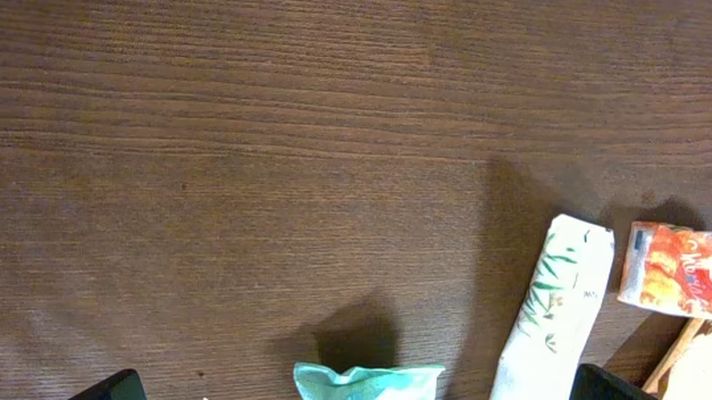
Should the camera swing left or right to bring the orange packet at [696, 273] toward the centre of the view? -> right
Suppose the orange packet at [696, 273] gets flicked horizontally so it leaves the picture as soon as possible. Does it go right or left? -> right
